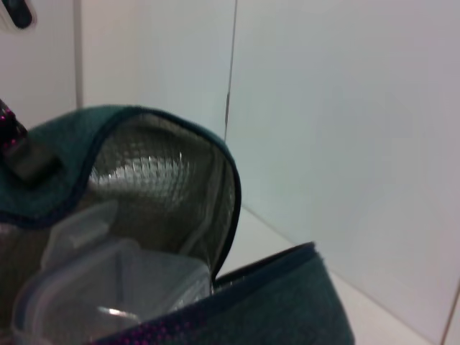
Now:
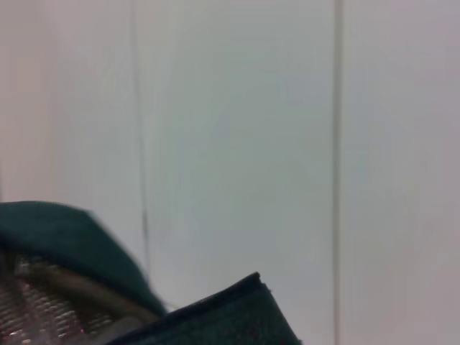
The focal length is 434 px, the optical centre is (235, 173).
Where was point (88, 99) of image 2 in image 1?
out of view
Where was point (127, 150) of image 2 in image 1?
[221, 18]
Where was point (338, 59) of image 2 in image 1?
out of view
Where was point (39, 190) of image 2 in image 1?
[118, 56]
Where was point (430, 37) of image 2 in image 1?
out of view
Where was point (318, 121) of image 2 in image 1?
out of view
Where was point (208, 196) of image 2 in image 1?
[316, 92]
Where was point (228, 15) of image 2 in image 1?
out of view
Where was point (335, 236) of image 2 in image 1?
out of view
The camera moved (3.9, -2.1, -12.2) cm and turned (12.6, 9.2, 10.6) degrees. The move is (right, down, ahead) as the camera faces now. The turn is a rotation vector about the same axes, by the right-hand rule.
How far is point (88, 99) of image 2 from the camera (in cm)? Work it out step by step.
Match in image 1: out of view, so can't triangulate
Depth by eye ≈ 75.9 cm
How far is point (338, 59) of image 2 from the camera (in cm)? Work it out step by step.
Match in image 1: out of view, so can't triangulate
Depth by eye ≈ 42.9 cm
